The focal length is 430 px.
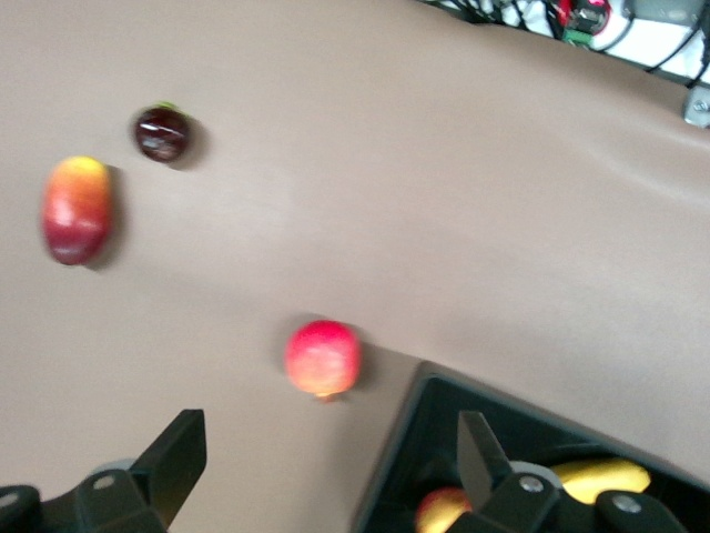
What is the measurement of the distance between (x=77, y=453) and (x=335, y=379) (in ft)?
1.15

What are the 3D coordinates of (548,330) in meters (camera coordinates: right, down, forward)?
(0.211, 0.066, 0.477)

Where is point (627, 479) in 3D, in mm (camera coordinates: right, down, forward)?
(272, 210, 432)

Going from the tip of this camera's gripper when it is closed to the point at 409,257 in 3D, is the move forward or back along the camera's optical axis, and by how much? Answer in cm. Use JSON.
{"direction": "forward", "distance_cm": 32.1}

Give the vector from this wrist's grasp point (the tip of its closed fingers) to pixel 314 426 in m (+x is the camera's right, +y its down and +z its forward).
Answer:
(-0.041, 0.118, 0.332)

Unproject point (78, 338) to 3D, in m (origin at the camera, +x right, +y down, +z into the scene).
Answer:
(-0.337, 0.080, 0.513)

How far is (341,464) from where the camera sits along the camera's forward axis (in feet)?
1.62

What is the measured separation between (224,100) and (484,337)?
15.81 inches

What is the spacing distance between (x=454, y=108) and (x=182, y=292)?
0.38 metres

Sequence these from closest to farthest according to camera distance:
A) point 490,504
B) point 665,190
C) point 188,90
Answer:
point 490,504
point 665,190
point 188,90

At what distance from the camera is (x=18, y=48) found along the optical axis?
20.00 inches

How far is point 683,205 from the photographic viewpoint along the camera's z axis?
0.46 meters

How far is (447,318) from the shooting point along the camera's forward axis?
48.4 centimetres

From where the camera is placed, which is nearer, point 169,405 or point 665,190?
point 665,190

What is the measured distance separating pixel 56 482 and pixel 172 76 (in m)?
0.51

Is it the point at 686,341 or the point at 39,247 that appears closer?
the point at 686,341

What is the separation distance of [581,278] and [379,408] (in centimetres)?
26.8

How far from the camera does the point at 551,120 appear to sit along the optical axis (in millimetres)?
470

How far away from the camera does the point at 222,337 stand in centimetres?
50.1

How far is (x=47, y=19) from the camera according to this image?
505mm

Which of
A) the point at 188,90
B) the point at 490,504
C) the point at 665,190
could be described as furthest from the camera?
the point at 188,90

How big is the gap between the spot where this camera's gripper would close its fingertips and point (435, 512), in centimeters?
33.5

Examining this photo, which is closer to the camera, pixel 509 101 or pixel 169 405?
pixel 509 101

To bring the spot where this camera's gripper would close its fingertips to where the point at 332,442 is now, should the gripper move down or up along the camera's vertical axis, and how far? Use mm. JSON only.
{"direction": "down", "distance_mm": 135}

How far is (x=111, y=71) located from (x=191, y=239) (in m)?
0.22

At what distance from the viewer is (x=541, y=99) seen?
0.47 meters

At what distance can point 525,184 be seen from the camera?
47.6 cm
